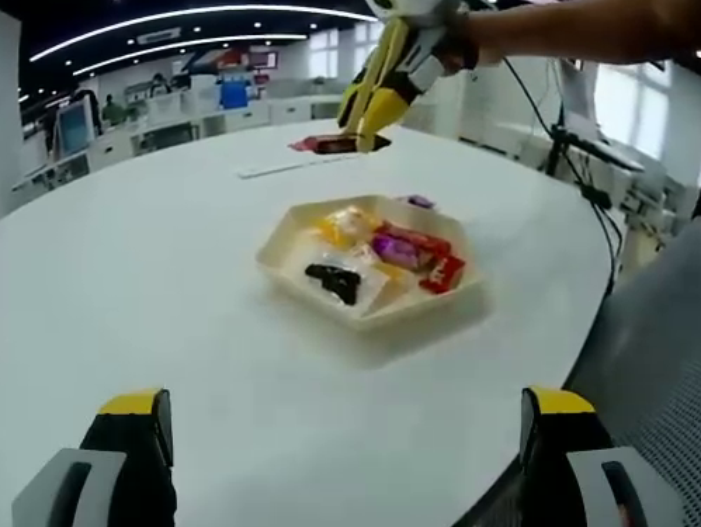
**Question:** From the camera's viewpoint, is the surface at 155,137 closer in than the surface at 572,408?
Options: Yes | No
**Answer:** No

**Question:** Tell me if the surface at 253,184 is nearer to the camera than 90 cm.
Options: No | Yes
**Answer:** Yes

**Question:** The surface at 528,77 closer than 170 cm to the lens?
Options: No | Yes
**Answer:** No

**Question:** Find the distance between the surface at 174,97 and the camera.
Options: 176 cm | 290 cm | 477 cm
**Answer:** 176 cm

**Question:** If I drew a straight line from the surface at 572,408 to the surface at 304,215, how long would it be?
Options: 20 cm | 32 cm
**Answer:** 32 cm

